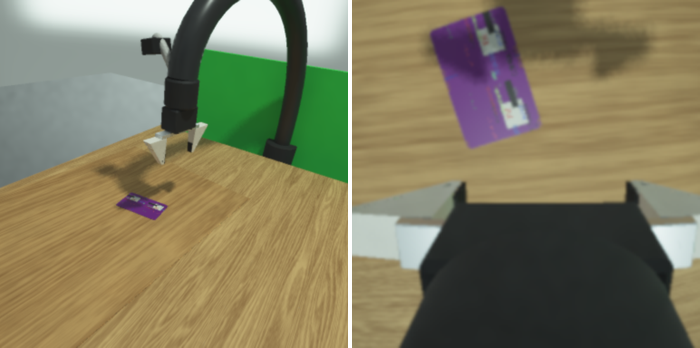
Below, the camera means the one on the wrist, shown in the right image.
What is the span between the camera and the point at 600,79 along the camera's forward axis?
256 mm

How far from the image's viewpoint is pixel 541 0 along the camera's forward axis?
0.24m

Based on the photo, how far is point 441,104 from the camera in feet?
0.87

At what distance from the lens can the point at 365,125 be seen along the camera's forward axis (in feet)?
0.89

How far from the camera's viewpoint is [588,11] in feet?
0.79
